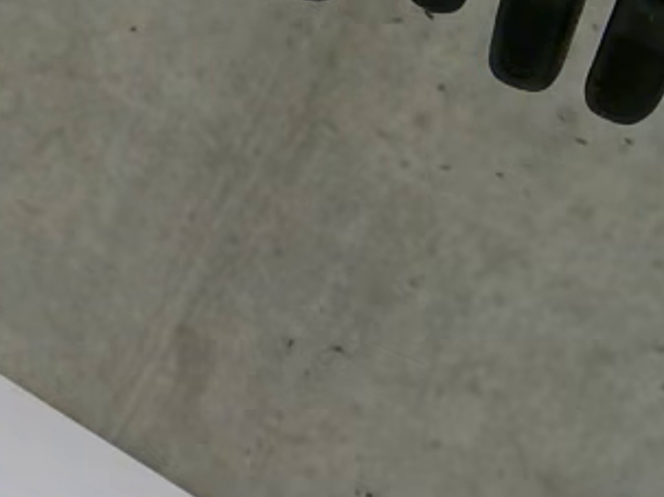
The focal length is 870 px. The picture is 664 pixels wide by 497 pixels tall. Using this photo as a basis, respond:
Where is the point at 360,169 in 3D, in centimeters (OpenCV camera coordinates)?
(2.1, -6.0, 67.0)

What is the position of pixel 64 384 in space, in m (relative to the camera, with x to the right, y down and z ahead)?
(-0.229, 0.116, 0.723)

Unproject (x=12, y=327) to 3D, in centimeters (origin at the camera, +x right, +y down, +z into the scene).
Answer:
(-27.8, 6.8, 73.2)

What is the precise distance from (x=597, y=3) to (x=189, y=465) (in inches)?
18.54

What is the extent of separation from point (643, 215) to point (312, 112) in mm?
255

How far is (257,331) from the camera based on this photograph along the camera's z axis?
0.688 m

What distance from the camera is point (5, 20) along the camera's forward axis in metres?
0.730

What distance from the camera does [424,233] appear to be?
66.1 cm

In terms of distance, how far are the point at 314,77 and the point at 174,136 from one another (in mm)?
124

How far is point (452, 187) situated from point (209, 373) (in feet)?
0.798

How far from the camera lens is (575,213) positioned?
639 millimetres

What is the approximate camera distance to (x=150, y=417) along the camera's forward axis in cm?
70.7

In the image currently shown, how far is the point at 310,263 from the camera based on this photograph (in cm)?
67.9

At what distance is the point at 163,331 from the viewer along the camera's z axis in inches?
27.73

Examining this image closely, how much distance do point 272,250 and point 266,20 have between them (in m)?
0.180

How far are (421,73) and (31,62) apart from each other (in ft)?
1.078

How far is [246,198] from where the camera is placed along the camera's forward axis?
2.260ft

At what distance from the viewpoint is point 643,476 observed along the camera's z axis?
630mm
